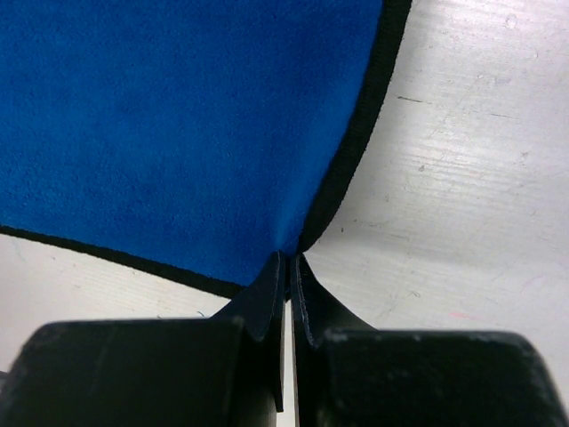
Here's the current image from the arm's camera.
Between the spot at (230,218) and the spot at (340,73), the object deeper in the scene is the spot at (230,218).
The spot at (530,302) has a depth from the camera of 179 millimeters.
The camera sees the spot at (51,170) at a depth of 179 millimeters.
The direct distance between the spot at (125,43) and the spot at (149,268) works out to 120 millimeters.
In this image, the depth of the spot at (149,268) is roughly 205 millimeters.
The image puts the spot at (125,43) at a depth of 144 millimeters.
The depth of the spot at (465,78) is 137 millimeters.
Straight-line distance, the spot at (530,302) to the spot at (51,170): 259 millimeters.
